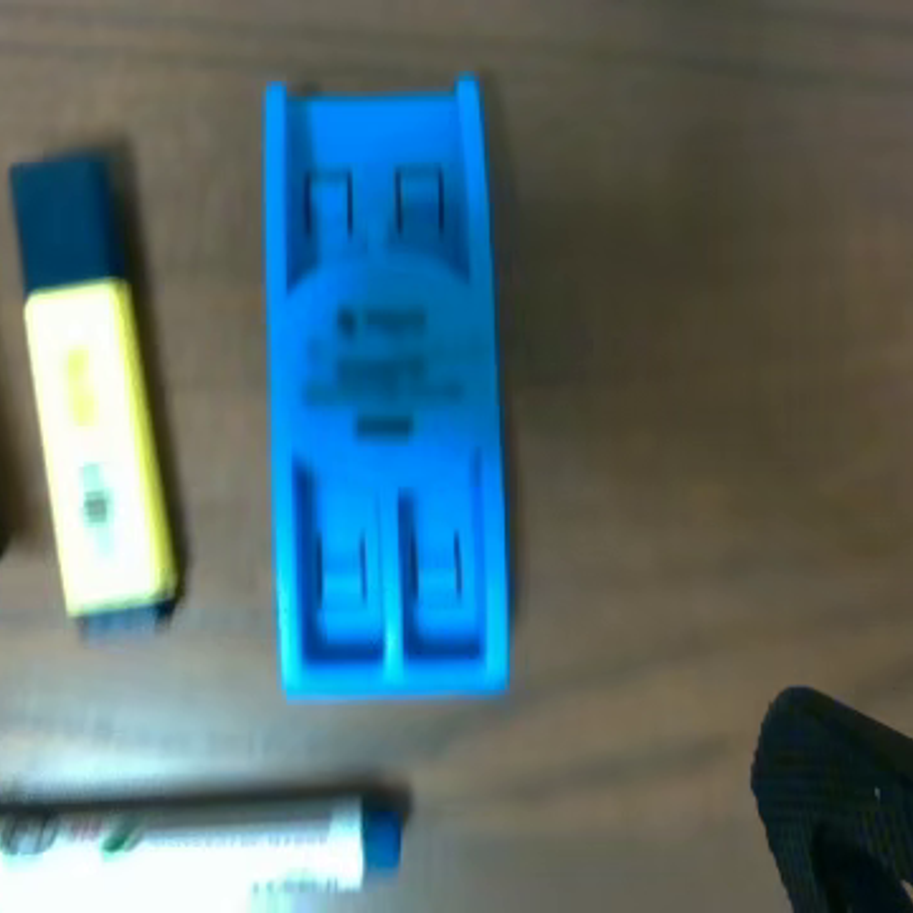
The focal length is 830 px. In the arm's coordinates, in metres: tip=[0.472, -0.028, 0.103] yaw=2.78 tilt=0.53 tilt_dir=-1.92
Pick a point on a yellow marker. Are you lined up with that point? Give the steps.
Yellow marker: at (105, 490)
Where the gripper would land: (363, 647)
Error right in the image ≈ -0.060 m
Error up in the image ≈ 0.035 m
Image right, in the arm's axes = (cos(yaw), sin(yaw)) = (cos(2.78), sin(2.78)) = (-0.935, 0.354)
Image up, in the arm's axes = (-sin(yaw), cos(yaw)) = (-0.354, -0.935)
Move = error right × image right + error up × image up = -0.060 × (-0.935, 0.354) + 0.035 × (-0.354, -0.935) = (0.044, -0.054) m
Target = tip + move = (0.472, -0.028) + (0.044, -0.054) = (0.516, -0.082) m
Length of the move = √(0.044² + (-0.054)²) = 0.070 m
Lined up (within 0.02 m)? 0.070 ≥ 0.02, so no
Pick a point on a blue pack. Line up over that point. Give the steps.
Blue pack: at (381, 295)
Where the gripper would land: (363, 647)
Error right in the image ≈ 0.004 m
Error up in the image ≈ 0.077 m
Image right, in the arm's axes = (cos(yaw), sin(yaw)) = (cos(2.78), sin(2.78)) = (-0.935, 0.354)
Image up, in the arm's axes = (-sin(yaw), cos(yaw)) = (-0.354, -0.935)
Move = error right × image right + error up × image up = 0.004 × (-0.935, 0.354) + 0.077 × (-0.354, -0.935) = (-0.031, -0.071) m
Target = tip + move = (0.472, -0.028) + (-0.031, -0.071) = (0.441, -0.099) m
Length of the move = √((-0.031)² + (-0.071)²) = 0.077 m
Lined up to begin with (within 0.02 m)? 0.077 ≥ 0.02, so no
